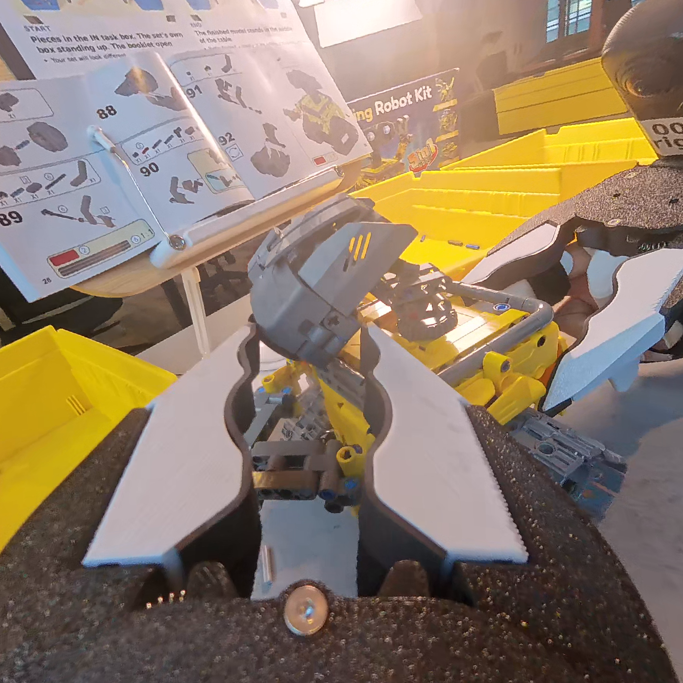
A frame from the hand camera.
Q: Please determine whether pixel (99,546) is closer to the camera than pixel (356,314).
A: yep
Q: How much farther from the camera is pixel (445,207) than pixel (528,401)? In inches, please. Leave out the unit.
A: 17.8
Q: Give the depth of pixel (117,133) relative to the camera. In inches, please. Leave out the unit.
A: 10.8
